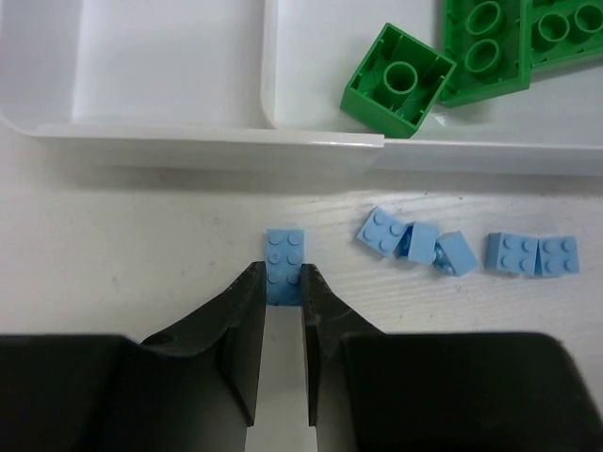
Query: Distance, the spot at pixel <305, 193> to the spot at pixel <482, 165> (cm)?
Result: 7.4 cm
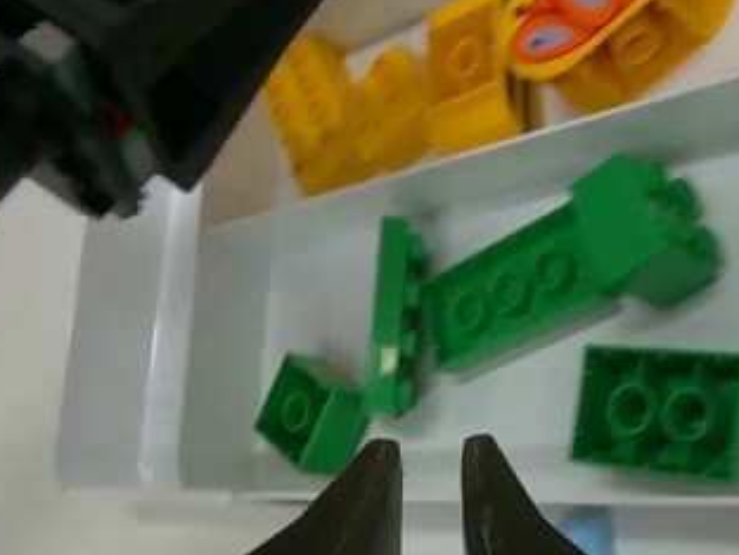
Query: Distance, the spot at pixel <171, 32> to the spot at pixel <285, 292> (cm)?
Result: 17.1 cm
